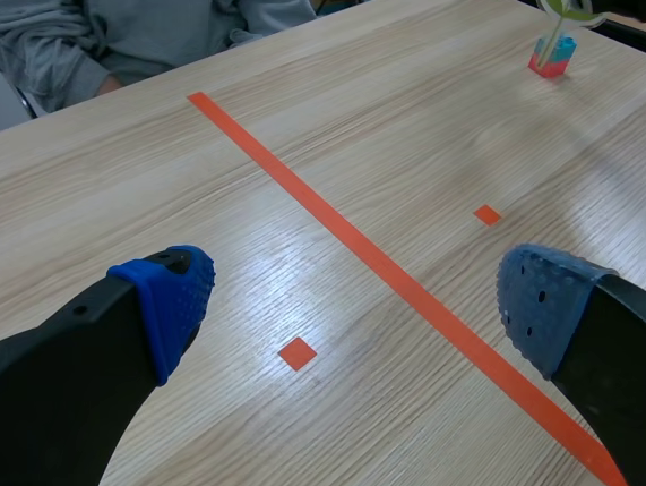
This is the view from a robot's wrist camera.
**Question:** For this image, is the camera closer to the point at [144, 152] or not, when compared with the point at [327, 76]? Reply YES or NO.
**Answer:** YES

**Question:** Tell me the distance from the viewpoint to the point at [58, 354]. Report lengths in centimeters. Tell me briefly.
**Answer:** From where the picture was taken, the point at [58, 354] is about 7.0 centimeters away.

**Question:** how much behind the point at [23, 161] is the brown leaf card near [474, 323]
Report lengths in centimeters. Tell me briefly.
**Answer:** I'd need a view that shows the brown leaf card, and this one doesn't.

